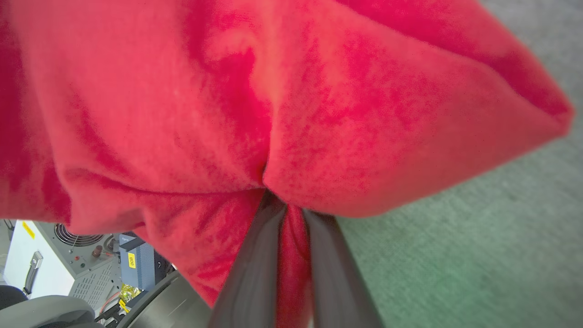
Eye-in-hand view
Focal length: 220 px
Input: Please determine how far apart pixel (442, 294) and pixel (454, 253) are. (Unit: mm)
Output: It comes to 17 millimeters.
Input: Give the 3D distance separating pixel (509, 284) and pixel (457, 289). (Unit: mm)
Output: Looks like 14 millimeters.
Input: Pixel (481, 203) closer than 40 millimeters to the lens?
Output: No
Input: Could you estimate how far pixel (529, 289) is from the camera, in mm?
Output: It's roughly 63 millimeters from the lens.
